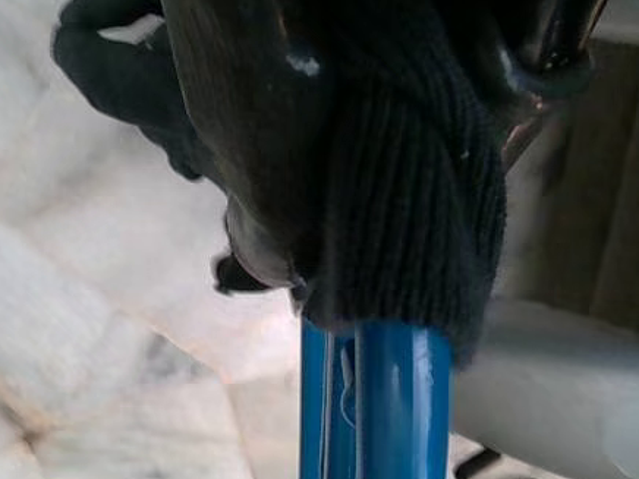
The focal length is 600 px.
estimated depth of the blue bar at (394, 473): 2.6 inches
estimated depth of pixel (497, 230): 2.5 inches
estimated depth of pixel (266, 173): 2.6 inches
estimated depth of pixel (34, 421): 31.6 inches
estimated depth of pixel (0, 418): 31.2 inches
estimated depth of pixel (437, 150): 2.2 inches
